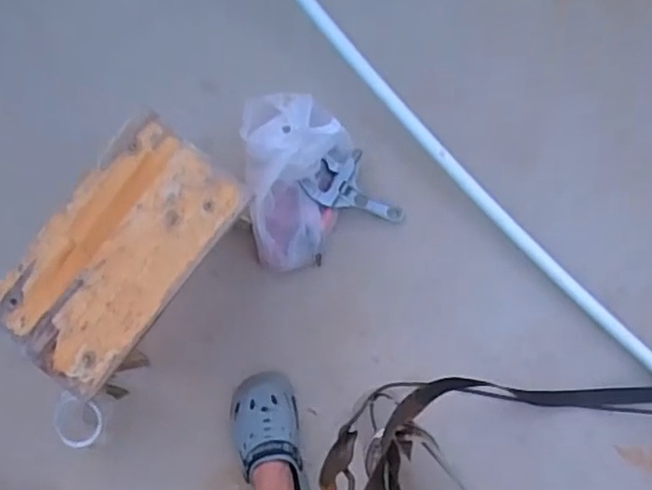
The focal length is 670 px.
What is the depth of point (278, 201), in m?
0.98
